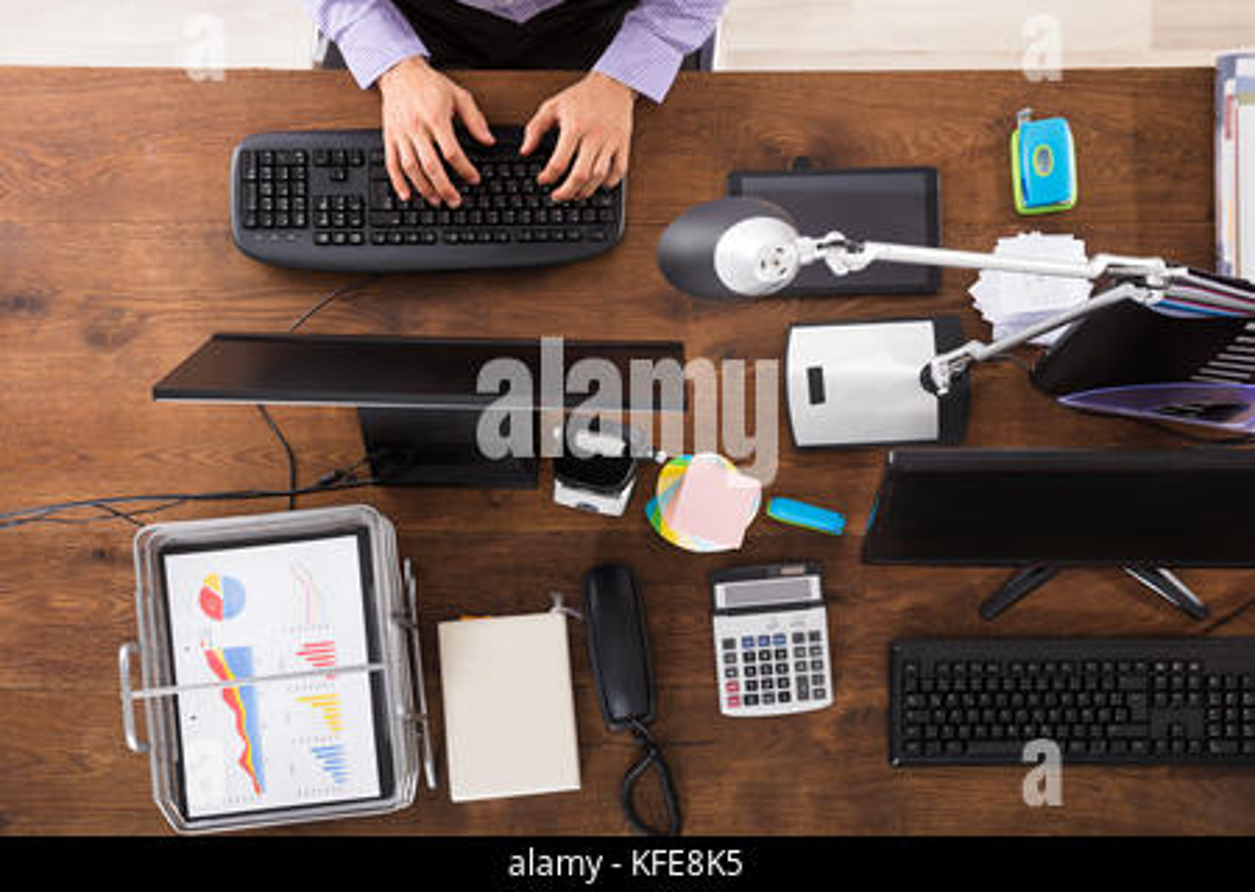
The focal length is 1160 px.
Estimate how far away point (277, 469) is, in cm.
137.9
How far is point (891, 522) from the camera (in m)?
1.201
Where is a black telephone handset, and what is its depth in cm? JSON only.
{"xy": [626, 678], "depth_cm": 130.2}
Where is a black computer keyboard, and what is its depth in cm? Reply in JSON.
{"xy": [414, 232], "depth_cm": 136.1}
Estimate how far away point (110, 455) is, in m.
1.370
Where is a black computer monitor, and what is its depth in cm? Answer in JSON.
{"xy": [422, 391], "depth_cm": 110.1}
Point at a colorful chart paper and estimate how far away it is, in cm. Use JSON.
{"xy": [260, 648], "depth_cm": 124.8}
